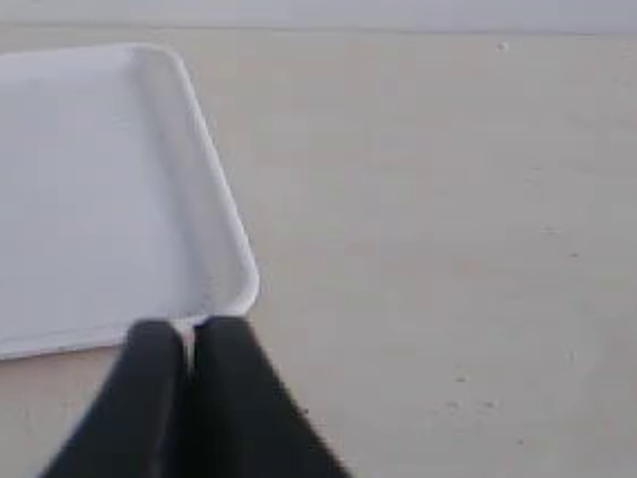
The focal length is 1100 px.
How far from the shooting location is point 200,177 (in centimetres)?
52.4

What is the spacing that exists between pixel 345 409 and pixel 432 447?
3.3 centimetres

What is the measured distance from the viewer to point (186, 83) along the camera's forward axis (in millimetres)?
588

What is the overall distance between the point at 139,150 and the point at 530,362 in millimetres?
223

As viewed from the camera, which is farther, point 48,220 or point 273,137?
point 273,137

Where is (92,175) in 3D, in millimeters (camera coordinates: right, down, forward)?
(-110, -30, 531)

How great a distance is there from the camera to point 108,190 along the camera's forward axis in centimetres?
52.1

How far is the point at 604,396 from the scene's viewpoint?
1.406 ft

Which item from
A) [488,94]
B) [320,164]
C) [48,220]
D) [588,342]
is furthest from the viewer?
[488,94]

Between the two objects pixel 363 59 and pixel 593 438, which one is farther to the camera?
pixel 363 59

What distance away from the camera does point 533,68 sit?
64.6cm

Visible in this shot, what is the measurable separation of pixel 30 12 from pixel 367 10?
8.35 inches

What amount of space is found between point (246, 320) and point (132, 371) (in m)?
0.347

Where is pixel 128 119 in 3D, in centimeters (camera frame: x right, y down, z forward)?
(-10.1, -6.3, 57.7)

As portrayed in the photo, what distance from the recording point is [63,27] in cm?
67.2

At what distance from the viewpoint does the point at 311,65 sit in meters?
0.639

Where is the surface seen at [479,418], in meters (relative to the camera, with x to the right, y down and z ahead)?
(0.056, 0.063, 0.415)

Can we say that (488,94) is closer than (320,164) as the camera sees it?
No

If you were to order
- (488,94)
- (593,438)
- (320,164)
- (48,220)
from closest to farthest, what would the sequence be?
(593,438), (48,220), (320,164), (488,94)

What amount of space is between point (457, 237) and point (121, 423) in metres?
0.419

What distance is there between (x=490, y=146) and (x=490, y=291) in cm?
12.2

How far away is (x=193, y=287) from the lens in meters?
0.465

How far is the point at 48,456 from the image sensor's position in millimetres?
385
